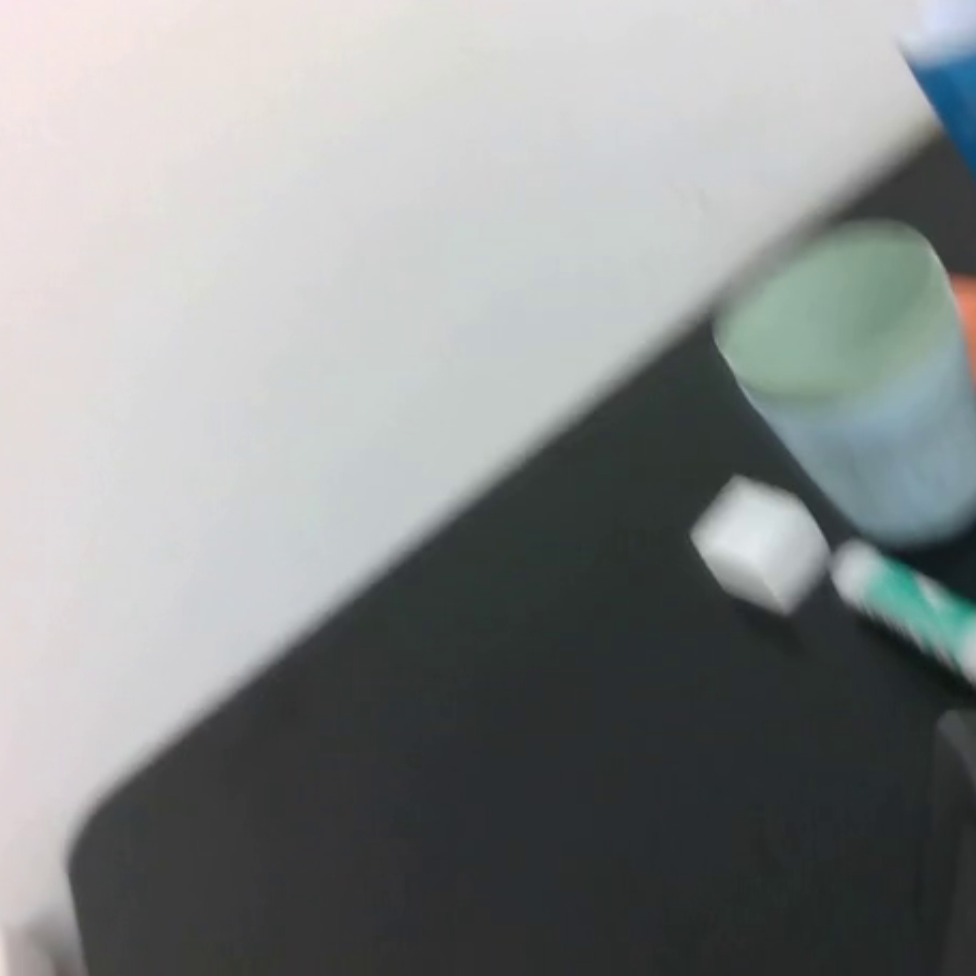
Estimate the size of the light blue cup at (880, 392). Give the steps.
Real size ≈ 12.1 cm
Edges: (797, 253), (962, 527)
Size in pixels = √((962 - 797)² + (527 - 253)²) = 320 px
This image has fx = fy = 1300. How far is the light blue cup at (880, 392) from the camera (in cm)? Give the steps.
Distance from the camera = focal length × real size / size in pixels = 1300 × 12.1 / 320 = 49.2 cm
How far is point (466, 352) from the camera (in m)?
0.642
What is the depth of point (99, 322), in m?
0.549
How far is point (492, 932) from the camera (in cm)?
47.4
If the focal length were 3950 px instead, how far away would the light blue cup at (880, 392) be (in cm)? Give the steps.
Distance from the camera = focal length × real size / size in pixels = 3950 × 12.1 / 320 = 149.4 cm
